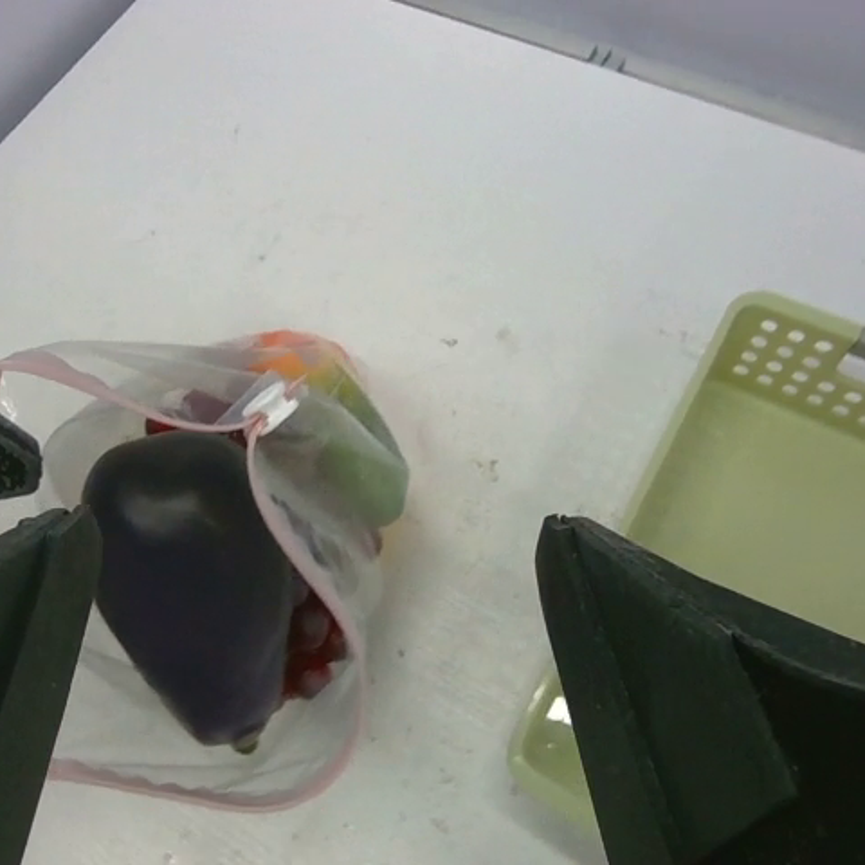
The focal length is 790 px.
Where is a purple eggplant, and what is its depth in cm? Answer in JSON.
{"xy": [199, 581], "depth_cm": 24.5}
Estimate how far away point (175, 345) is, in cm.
57.3
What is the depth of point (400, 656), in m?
0.459
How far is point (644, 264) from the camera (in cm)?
54.4
